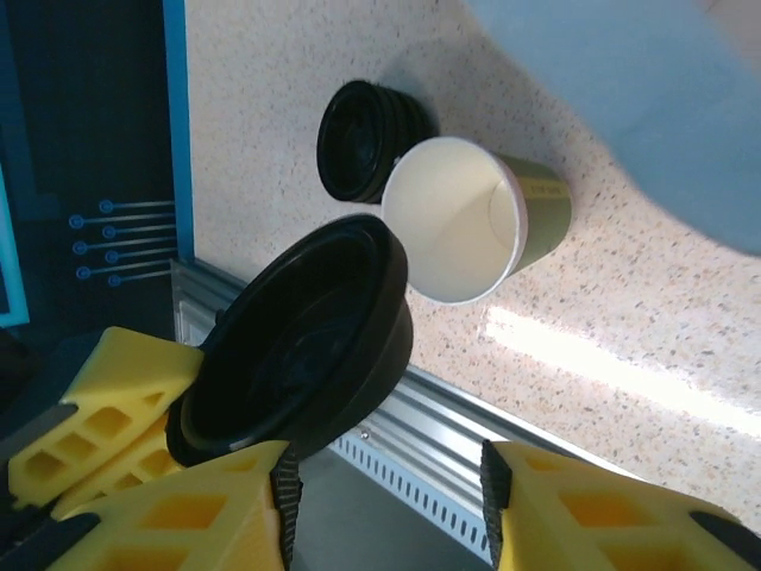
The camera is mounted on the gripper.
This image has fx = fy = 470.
Operator: Moving straight at a fixed speed, which of the black lid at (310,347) or the paper cup would take the camera more seconds to touch?
Robot: The paper cup
Operator: If this photo were flipped top-to-bottom, would the paper cup be to the left or right of the black lid?
Robot: Right
Operator: If I tell the robot to shift its gripper rightward in the camera frame, will that help it reach the paper cup?
Robot: Yes
